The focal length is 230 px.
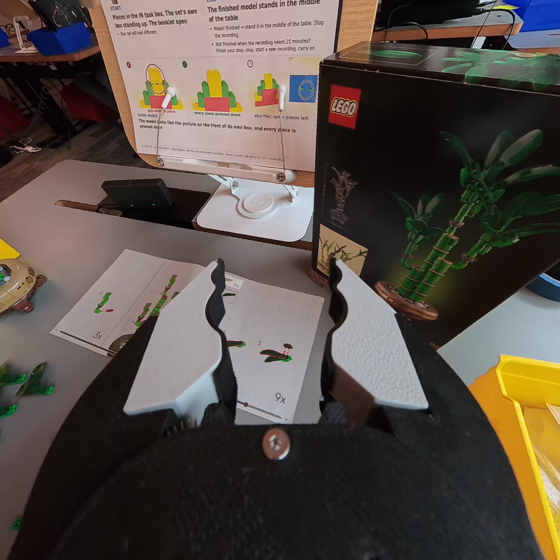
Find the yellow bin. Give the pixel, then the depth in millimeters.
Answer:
(521, 381), 211 millimeters

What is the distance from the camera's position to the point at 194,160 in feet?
1.111

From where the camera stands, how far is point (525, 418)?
238 millimetres

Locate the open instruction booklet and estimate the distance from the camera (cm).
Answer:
(272,318), 34.4 cm

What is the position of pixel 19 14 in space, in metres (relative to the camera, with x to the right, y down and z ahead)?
(-1.694, -1.726, 1.529)

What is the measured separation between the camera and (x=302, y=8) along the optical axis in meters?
0.222

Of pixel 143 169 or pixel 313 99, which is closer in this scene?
pixel 313 99

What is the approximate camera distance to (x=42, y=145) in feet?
7.821

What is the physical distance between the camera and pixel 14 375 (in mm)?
320

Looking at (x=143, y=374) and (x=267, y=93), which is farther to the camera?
(x=267, y=93)

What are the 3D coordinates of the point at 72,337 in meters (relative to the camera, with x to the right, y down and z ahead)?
(-0.313, 0.086, 0.354)

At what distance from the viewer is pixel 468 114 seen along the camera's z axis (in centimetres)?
13.3

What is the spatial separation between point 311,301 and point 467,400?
292 mm

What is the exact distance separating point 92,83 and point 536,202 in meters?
3.202

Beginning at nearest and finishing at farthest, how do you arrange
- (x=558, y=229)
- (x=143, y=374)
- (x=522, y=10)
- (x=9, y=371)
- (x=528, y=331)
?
(x=143, y=374)
(x=558, y=229)
(x=528, y=331)
(x=9, y=371)
(x=522, y=10)

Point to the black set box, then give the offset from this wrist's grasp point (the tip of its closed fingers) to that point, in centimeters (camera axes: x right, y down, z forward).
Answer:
(439,197), offset (11.7, -4.7, 1.7)

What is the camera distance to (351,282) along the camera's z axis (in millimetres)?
109

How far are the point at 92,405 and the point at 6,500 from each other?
0.368 metres

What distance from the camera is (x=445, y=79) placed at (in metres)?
0.131

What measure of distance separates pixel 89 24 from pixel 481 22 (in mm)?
2286
